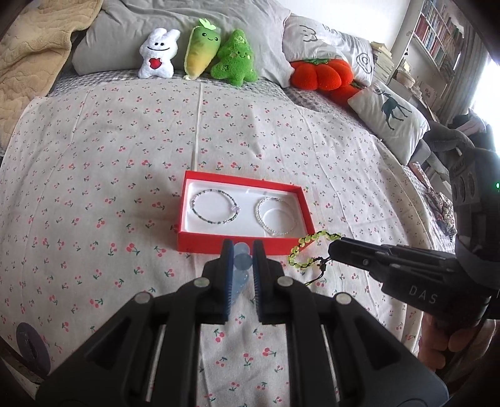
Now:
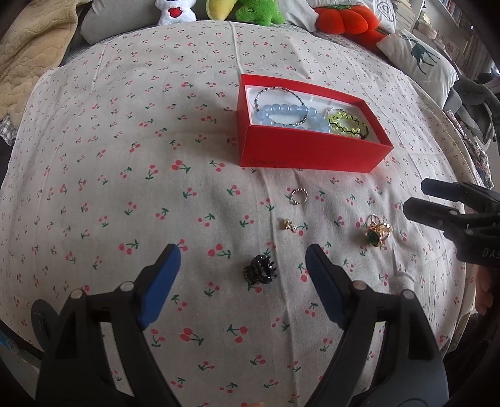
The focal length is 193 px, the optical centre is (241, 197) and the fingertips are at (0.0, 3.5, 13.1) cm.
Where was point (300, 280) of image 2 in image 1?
[215, 340]
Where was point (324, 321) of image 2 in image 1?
[231, 370]
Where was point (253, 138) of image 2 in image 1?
[183, 240]
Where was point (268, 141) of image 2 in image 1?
[195, 241]
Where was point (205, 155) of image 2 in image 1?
[152, 240]
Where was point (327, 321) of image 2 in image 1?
[233, 371]
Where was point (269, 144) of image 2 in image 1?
[196, 243]
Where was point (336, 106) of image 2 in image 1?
[271, 196]
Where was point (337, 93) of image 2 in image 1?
[274, 183]
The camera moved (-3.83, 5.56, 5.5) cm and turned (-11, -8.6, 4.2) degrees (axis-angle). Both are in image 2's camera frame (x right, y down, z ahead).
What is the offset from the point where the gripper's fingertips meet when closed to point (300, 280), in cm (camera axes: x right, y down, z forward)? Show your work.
Same point in image 1: (215, 340)
Lens distortion: too large to triangulate
Depth ≈ 13.8 cm
Right of the camera ≈ 4.7 cm
Down from the camera ≈ 6.5 cm
Offset = (right, down, depth) - fingertips = (4.7, 6.5, 13.8) - (0.0, 3.5, 13.1) = (4.7, 3.0, 0.7) cm
Between the fingers? no
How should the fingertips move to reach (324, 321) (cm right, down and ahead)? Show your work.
Same point in image 1: (231, 370)
Lens distortion: too large to triangulate
Depth ≈ 12.0 cm
Right of the camera ≈ 6.6 cm
Down from the camera ≈ 9.8 cm
Offset = (right, down, depth) - fingertips = (6.6, 9.8, 12.0) - (0.0, 3.5, 13.1) = (6.6, 6.3, -1.1) cm
Between the fingers? no
